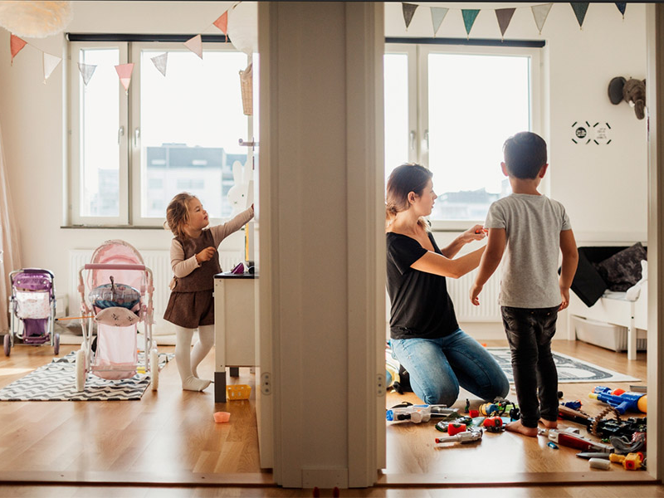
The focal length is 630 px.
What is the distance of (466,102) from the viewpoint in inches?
208

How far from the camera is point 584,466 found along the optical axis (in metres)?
2.05

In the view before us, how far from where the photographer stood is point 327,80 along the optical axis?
1.85m

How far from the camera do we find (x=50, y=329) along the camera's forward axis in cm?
448

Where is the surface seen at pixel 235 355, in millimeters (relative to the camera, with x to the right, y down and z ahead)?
(-446, 492, 2928)

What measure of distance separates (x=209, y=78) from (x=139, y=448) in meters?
3.68

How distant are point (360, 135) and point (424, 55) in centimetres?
365

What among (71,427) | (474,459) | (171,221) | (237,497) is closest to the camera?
(237,497)

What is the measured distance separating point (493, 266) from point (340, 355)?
0.79 m

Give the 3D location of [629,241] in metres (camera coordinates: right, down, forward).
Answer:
(2.37, -0.06, 5.03)

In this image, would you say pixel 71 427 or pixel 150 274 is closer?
pixel 71 427

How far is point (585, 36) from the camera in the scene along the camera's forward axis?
5.15 meters

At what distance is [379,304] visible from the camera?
1.91m

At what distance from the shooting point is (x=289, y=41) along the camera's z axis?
184cm

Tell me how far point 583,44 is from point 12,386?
478 centimetres

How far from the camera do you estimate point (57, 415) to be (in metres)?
2.76

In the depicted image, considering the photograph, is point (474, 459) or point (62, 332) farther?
point (62, 332)

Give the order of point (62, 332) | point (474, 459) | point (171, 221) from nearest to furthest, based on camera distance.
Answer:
point (474, 459), point (171, 221), point (62, 332)

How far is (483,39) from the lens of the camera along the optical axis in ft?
17.1

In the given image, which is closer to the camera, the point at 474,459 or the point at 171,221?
the point at 474,459

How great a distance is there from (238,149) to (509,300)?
3.39m

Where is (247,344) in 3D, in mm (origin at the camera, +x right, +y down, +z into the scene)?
(-387, 437, 2922)

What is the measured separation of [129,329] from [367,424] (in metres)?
1.96
